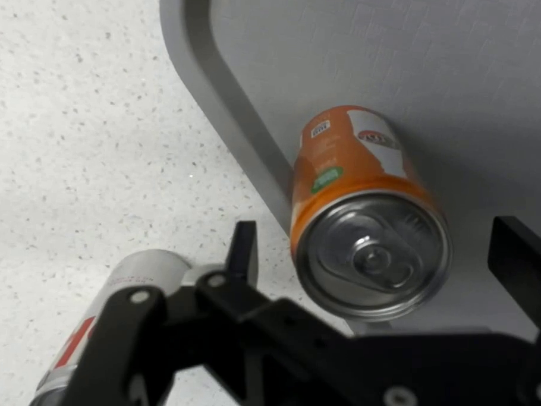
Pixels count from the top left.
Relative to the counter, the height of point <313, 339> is 0.168 m.
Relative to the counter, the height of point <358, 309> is 0.106 m.
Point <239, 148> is 0.017 m above the counter.
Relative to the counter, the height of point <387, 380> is 0.180 m.
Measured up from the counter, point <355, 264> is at 0.107 m.
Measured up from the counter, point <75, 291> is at 0.000 m.
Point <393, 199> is 0.106 m above the counter.
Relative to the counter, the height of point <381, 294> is 0.106 m.
